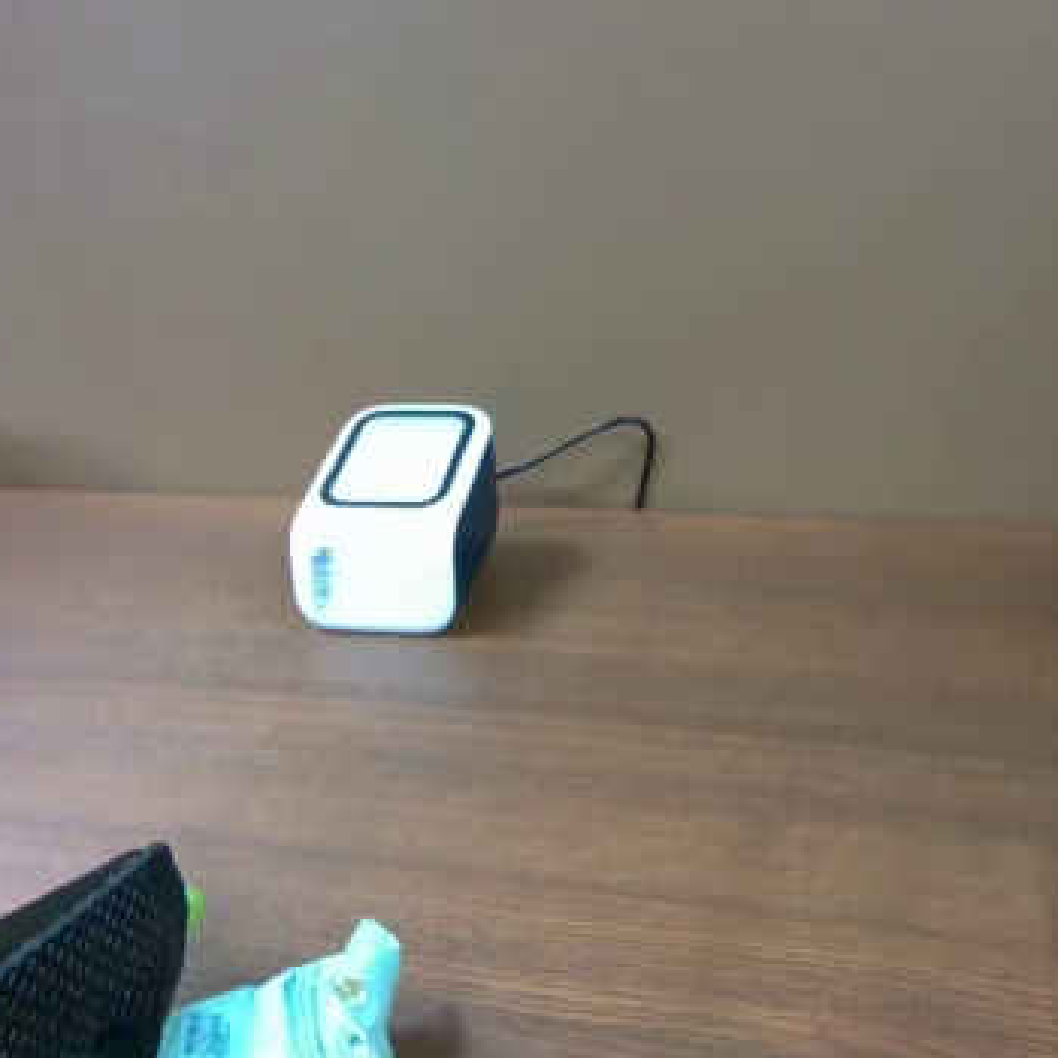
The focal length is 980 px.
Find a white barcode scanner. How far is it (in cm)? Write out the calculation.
Pixel: (394, 530)
Edge pixels: (294, 519), (494, 519)
Size in the image = 494 - 294 = 200 px
Physical size ≈ 10.4 cm
Distance = focal length × physical size / size in the image = 980 × 10.4 / 200 = 51.0 cm
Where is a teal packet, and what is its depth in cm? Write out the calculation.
Pixel: (291, 1029)
Edge pixels: (191, 1003), (391, 1003)
Size in the image = 391 - 191 = 200 px
Physical size ≈ 5.5 cm
Distance = focal length × physical size / size in the image = 980 × 5.5 / 200 = 26.9 cm
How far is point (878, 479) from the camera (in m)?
0.611
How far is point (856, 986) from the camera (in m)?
0.305
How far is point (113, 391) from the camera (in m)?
0.686
